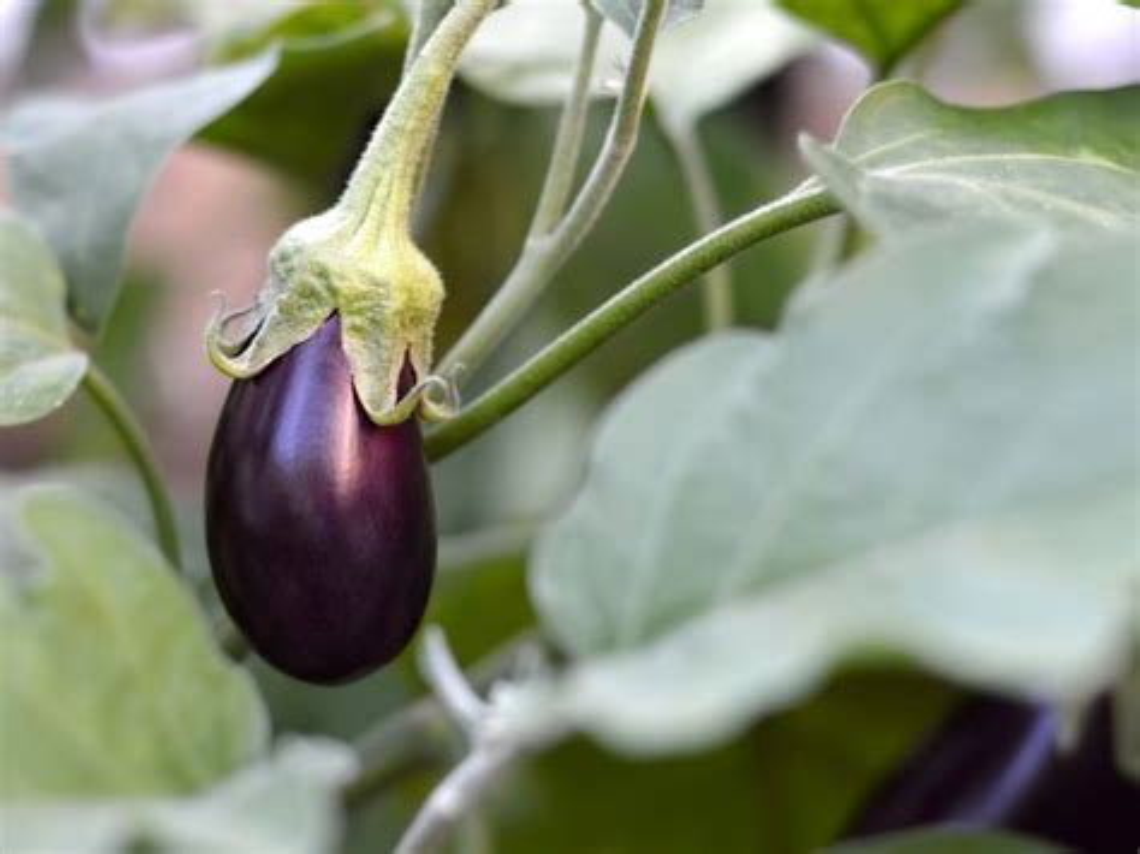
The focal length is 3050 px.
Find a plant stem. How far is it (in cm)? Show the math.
Pixel: (628, 313)
Endpoints: (426, 448), (816, 188)
Size in pixels = sqrt((816 - 426)^2 + (448 - 188)^2) = 469 px
Actual size: about 10.4 cm
Distance from the camera = focal length * actual size / size in pixels = 3050 * 10.4 / 469 = 67.6 cm
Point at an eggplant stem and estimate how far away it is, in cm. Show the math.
Pixel: (138, 458)
Endpoints: (95, 364), (181, 568)
Size in pixels = sqrt((181 - 95)^2 + (568 - 364)^2) = 221 px
Actual size: about 5.8 cm
Distance from the camera = focal length * actual size / size in pixels = 3050 * 5.8 / 221 = 80.0 cm
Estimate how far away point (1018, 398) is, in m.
0.533
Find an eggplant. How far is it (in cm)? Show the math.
Pixel: (318, 518)
Endpoints: (299, 345), (342, 681)
Size in pixels = sqrt((342 - 299)^2 + (681 - 345)^2) = 339 px
Actual size: about 7.4 cm
Distance from the camera = focal length * actual size / size in pixels = 3050 * 7.4 / 339 = 66.6 cm
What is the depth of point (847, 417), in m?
0.540
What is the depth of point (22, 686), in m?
0.542
